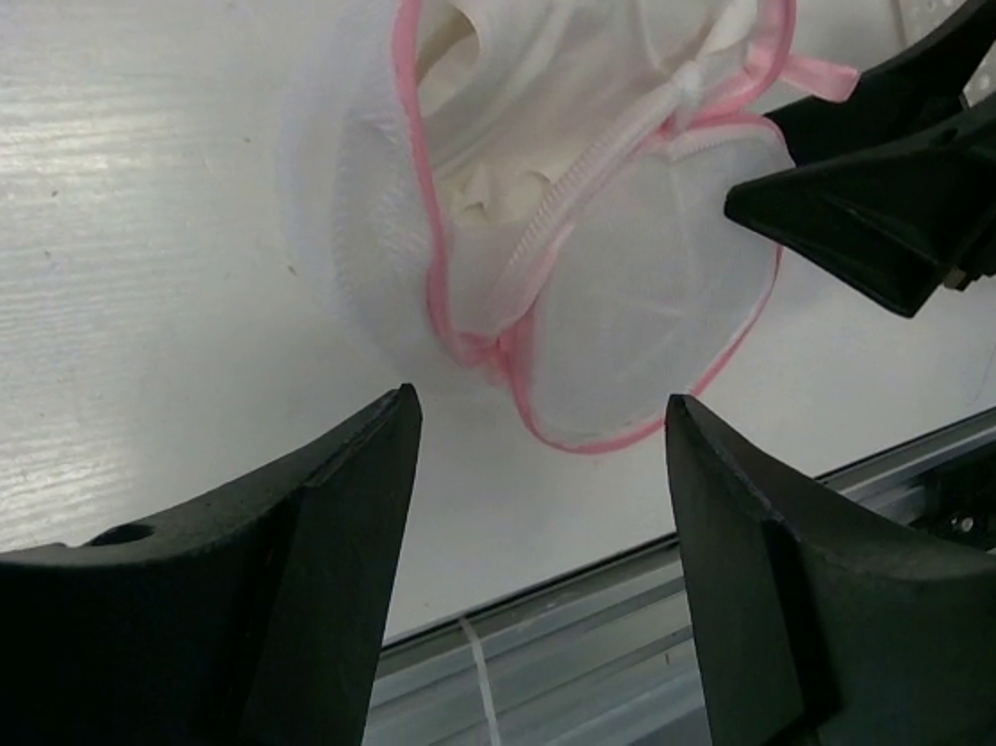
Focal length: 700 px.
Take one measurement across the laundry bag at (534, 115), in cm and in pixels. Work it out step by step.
Physical size ≈ 16.5 cm
Opposite edges: (336, 28), (722, 198)
Apparent size = √((722 − 336)² + (198 − 28)²) = 422 px
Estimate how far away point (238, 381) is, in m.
0.269
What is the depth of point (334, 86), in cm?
27.4
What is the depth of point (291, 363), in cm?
27.7
